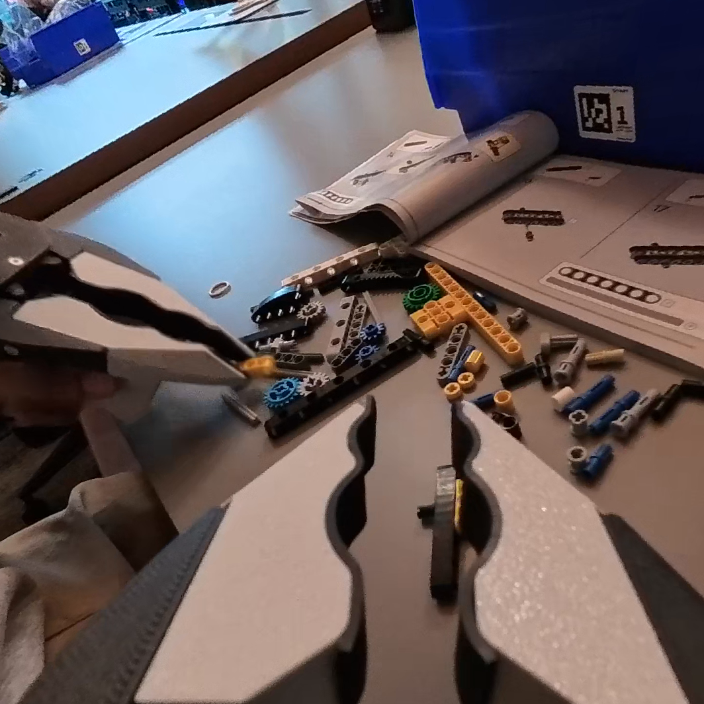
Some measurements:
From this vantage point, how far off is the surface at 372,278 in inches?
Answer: 13.1
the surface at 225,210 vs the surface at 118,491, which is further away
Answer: surface at 225,210
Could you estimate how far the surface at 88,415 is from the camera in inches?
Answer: 14.4
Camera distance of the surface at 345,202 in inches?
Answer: 16.8
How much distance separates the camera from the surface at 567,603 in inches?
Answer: 2.7
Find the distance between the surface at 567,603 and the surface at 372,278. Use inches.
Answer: 10.9
